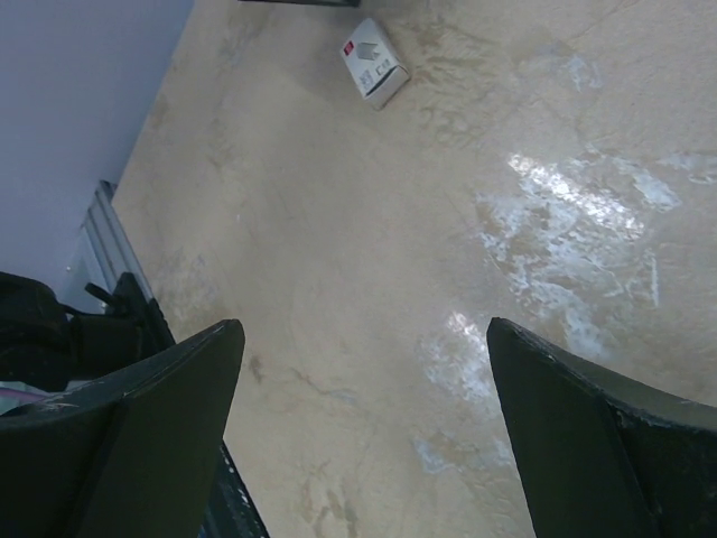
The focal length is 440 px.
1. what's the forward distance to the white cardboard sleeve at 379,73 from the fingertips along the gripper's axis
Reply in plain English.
In the gripper's forward direction, the gap from the tips to the white cardboard sleeve at 379,73 measures 0.196m.
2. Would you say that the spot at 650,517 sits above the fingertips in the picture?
No.
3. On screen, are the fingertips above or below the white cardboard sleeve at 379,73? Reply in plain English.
The fingertips appear below the white cardboard sleeve at 379,73 in the picture.
